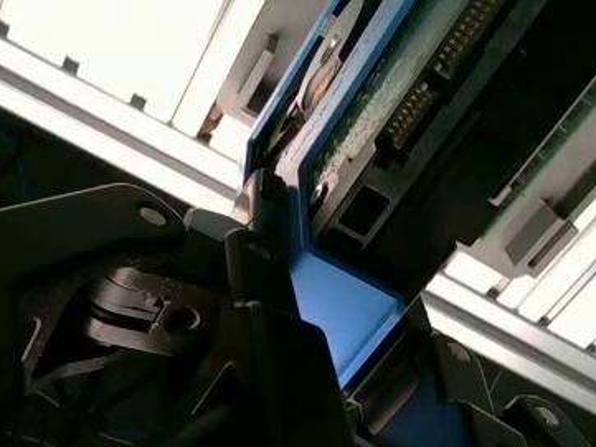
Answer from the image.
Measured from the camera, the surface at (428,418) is 4 inches away.
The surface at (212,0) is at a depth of 13 inches.
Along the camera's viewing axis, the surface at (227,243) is 5 inches out.
